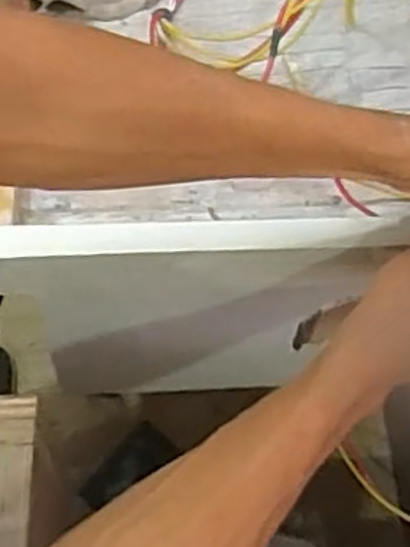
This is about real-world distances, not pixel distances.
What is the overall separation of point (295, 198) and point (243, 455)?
0.714 feet

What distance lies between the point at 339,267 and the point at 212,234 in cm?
10.7

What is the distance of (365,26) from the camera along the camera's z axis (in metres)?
0.631

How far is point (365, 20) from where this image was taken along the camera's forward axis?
2.079ft

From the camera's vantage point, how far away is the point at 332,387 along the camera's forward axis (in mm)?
406

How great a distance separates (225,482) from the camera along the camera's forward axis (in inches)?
15.16

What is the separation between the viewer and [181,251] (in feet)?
1.646

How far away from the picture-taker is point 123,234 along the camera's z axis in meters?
0.500

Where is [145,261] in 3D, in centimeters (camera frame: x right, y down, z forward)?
(-3.7, -0.8, 50.7)

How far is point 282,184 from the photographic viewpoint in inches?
21.92

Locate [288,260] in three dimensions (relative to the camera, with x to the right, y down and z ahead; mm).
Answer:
(52, -9, 516)

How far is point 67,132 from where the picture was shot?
0.339 meters

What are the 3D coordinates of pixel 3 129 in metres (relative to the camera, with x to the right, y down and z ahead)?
(-0.080, -0.058, 0.328)

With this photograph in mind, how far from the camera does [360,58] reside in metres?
0.615
